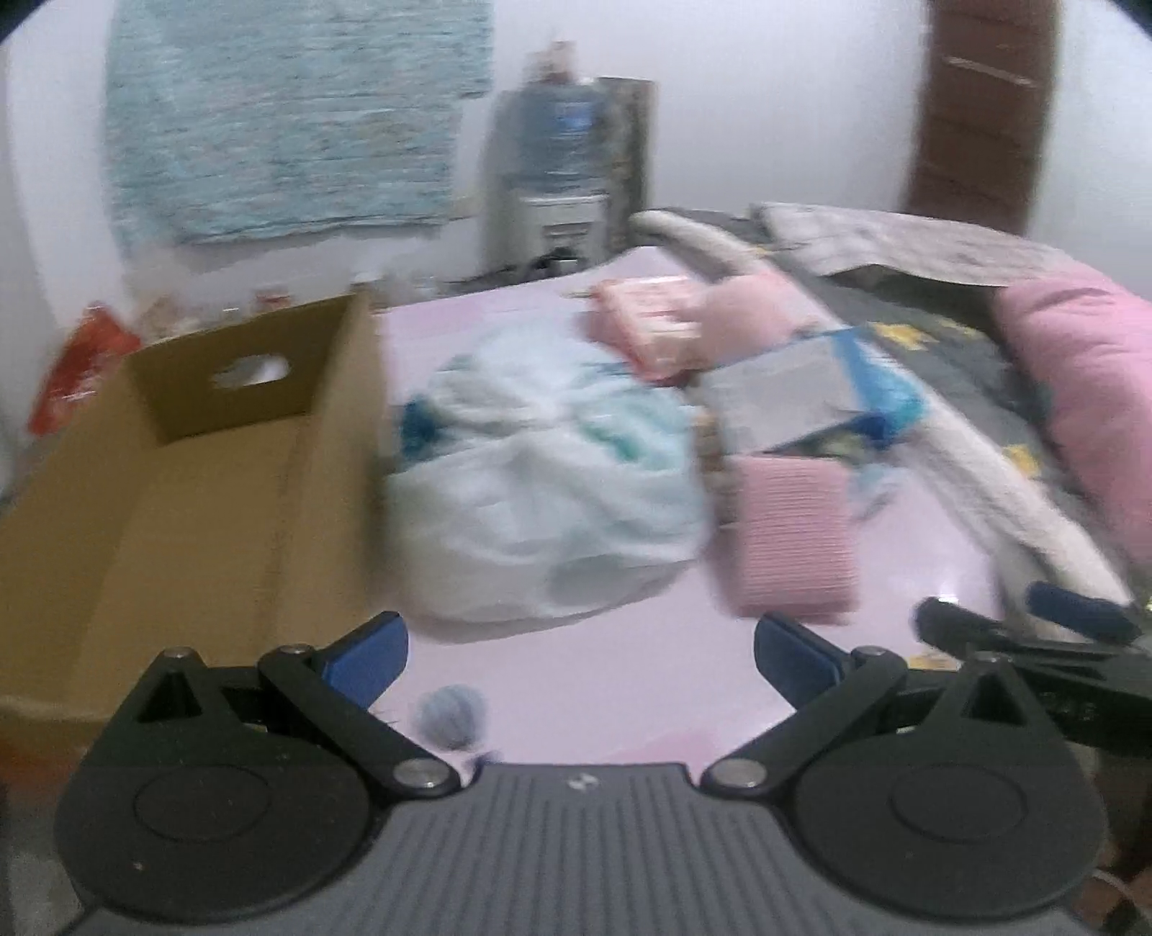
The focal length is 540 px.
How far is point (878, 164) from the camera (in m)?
2.063
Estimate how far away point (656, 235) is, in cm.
79.5
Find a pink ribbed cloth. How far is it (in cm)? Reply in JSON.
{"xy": [796, 541], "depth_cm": 32.5}
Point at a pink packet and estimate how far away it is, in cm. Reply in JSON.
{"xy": [645, 325], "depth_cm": 50.7}
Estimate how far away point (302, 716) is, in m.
0.071
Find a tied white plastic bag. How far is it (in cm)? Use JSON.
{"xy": [548, 490], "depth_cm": 30.2}
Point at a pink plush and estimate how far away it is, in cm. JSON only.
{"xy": [749, 314], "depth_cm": 42.1}
